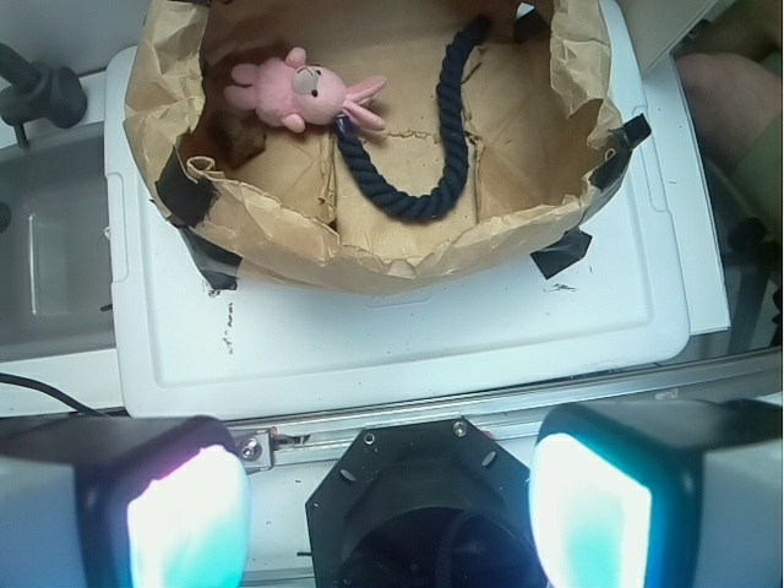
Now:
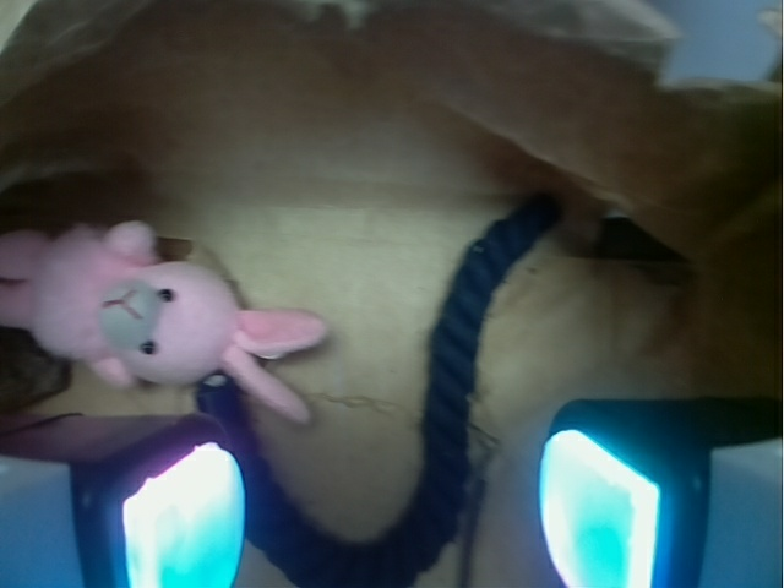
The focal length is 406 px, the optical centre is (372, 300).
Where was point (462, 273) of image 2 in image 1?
[446, 60]
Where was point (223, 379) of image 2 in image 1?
[343, 117]
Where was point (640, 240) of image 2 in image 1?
[532, 26]
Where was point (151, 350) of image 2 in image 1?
[315, 94]
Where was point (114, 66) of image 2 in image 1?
out of view
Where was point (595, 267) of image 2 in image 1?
[515, 48]
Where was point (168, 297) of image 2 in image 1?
[319, 73]
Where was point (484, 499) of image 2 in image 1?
[479, 169]
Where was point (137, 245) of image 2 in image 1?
[300, 58]
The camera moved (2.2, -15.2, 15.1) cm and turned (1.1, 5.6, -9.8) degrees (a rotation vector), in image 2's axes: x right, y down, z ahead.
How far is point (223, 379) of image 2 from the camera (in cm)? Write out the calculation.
Match in image 1: (343, 117)
Lens distortion: small
With the camera's turn undone = (343, 117) rotated by (-1.1, -5.6, 9.8) degrees = (334, 119)
Shift in y = 119 - 379 = -260 px
Pixels from centre = 119 - 300 = -181 px
Depth = (focal length * move down - pixels from centre * move ahead) / shift = (406 * (-15.2) - (-181) * 15.1) / (-260) = (-6171.2 - (-2733.1)) / (-260) = -3438.1 / (-260) = 13.2 cm
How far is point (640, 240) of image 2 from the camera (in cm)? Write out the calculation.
Match in image 1: (532, 26)
Lens distortion: too large to triangulate
Depth: about 14.3 cm
